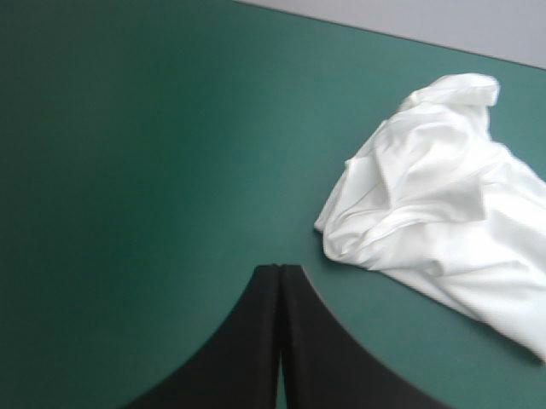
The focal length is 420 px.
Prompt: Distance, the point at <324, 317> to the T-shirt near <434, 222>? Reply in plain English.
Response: Just about 35.5 cm.

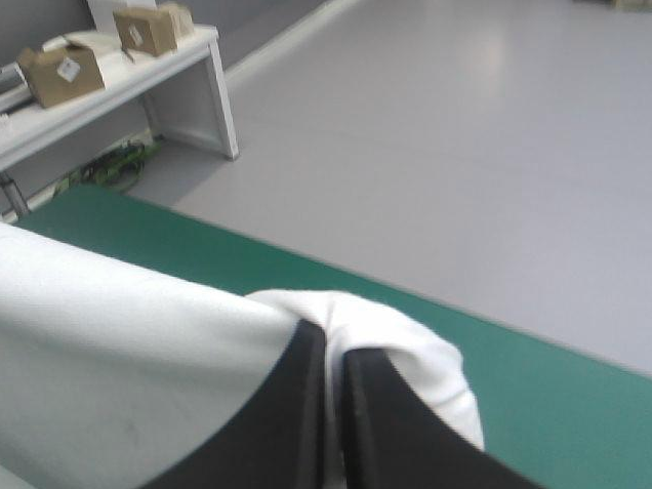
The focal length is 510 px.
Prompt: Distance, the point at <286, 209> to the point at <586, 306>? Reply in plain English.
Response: Just about 101.5 cm.

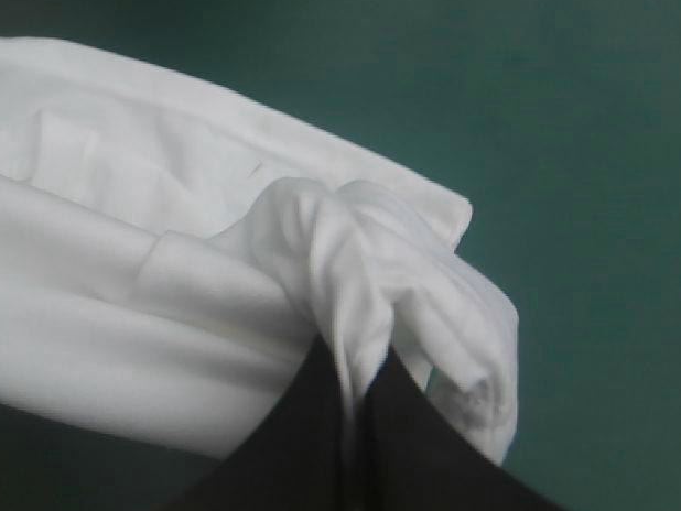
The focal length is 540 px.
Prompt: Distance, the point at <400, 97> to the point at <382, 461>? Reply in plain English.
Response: Just about 25.8 cm.

